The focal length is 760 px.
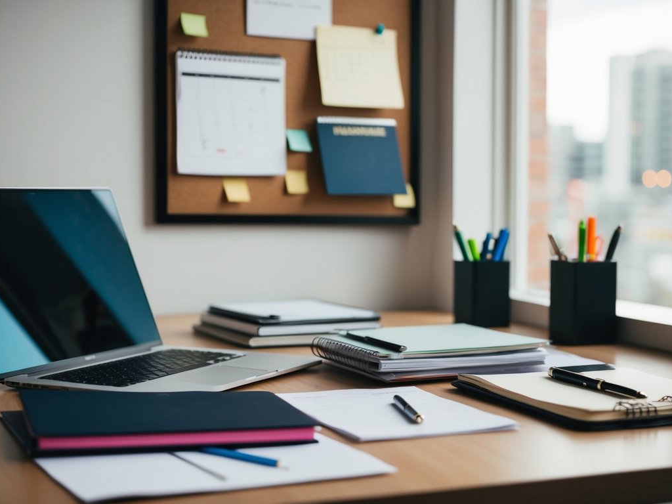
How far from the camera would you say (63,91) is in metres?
1.53

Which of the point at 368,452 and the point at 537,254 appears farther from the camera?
the point at 537,254

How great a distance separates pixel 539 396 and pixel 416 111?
106 centimetres

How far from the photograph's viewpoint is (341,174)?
168cm

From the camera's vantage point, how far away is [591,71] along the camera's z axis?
1630mm

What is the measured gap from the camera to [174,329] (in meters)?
1.45

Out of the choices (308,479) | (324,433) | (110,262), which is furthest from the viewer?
(110,262)

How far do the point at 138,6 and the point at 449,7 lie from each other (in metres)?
0.69

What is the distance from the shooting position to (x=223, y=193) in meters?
1.63

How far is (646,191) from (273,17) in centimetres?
86

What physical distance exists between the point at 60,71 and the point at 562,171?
1.11 metres

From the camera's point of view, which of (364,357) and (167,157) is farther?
(167,157)

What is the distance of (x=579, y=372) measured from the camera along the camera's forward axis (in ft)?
2.99

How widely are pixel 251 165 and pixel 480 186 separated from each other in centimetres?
53

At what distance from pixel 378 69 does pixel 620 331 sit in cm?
80

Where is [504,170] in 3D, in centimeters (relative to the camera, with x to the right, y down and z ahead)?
(40, -19, 177)

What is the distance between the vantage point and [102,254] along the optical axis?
3.75 feet

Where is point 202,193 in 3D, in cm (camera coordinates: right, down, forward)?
(-28, -12, 161)

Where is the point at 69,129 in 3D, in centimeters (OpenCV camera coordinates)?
(-54, -25, 154)

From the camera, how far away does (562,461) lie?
65cm

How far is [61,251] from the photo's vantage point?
1077 millimetres

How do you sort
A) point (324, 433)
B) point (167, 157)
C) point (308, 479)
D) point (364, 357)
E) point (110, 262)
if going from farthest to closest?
point (167, 157) → point (110, 262) → point (364, 357) → point (324, 433) → point (308, 479)

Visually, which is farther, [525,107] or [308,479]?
[525,107]
